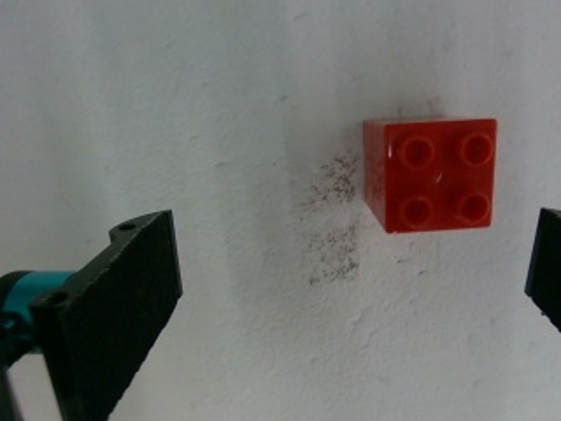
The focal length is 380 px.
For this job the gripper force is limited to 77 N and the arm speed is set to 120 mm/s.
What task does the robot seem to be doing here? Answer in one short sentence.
The gripper seems to be moving in to pick up a red toy brick.
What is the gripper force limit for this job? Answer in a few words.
77 N
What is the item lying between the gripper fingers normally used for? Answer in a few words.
Building toy structures
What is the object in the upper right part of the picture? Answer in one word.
Brick
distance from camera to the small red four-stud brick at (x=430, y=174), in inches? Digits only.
4.0
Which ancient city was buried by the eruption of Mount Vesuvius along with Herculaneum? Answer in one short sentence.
Pompeii was buried by the eruption in AD 79.
